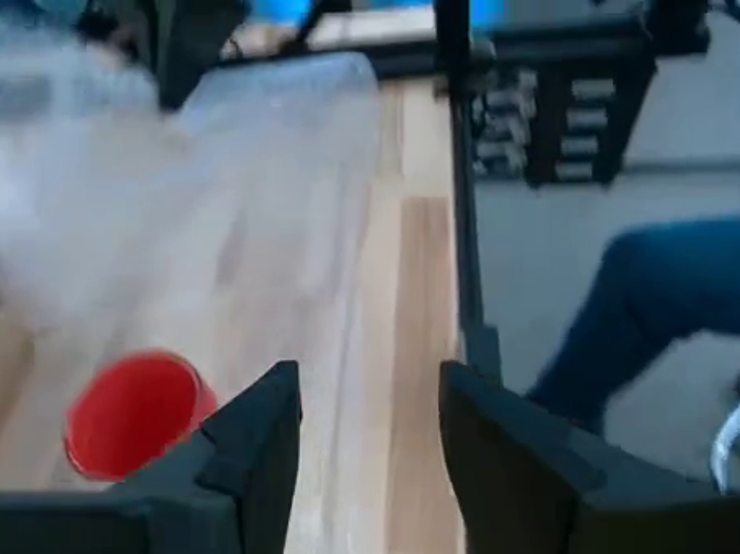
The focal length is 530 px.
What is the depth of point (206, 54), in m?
0.303
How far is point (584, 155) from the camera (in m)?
0.684
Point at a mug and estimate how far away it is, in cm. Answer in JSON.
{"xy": [134, 413], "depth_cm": 36.3}
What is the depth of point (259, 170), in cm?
59.8
